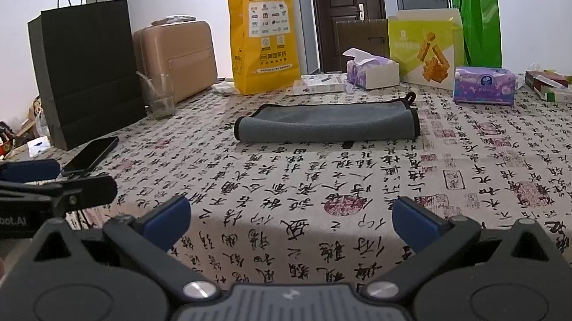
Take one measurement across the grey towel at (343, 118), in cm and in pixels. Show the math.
Actual size ≈ 29.2 cm
Endpoints: (234, 125), (417, 115)
Size in the image = √((417 - 234)² + (125 - 115)²) = 183 px
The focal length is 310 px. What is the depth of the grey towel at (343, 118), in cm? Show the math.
Distance from the camera = focal length × actual size / size in the image = 310 × 29.2 / 183 = 49.5 cm
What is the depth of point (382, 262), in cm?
25.8
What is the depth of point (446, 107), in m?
0.570
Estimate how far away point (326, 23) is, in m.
5.068
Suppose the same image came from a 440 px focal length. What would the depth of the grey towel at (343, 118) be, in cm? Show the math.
Distance from the camera = focal length × actual size / size in the image = 440 × 29.2 / 183 = 70.2 cm
